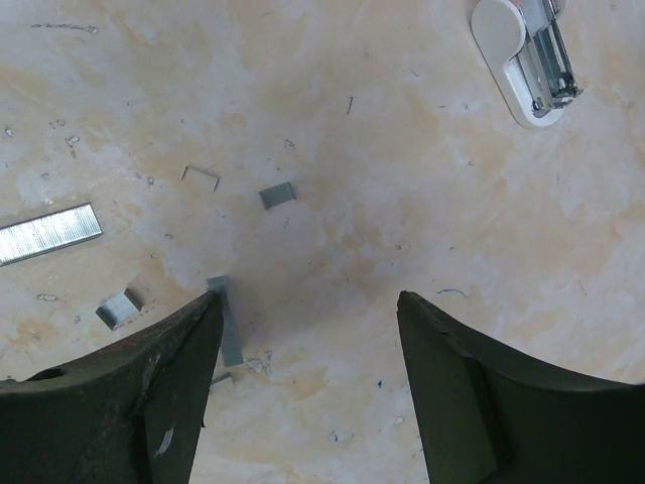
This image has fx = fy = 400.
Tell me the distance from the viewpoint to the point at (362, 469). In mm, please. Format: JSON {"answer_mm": 203}
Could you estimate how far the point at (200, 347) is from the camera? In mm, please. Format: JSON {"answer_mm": 117}
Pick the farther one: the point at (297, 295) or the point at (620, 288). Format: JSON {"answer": "point at (620, 288)"}
